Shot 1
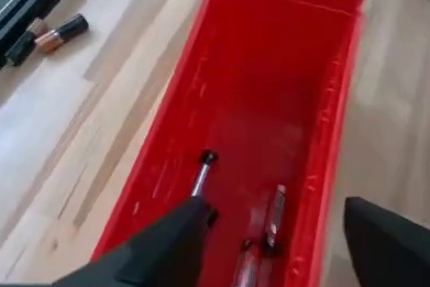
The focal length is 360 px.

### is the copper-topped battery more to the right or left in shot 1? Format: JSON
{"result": "left"}

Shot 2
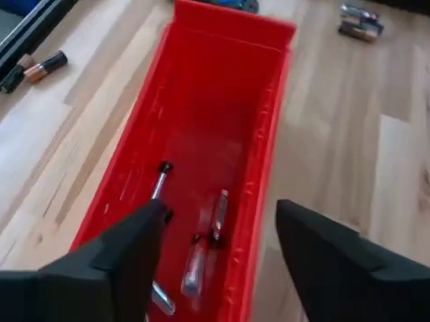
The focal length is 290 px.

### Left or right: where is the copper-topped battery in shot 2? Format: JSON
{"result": "left"}

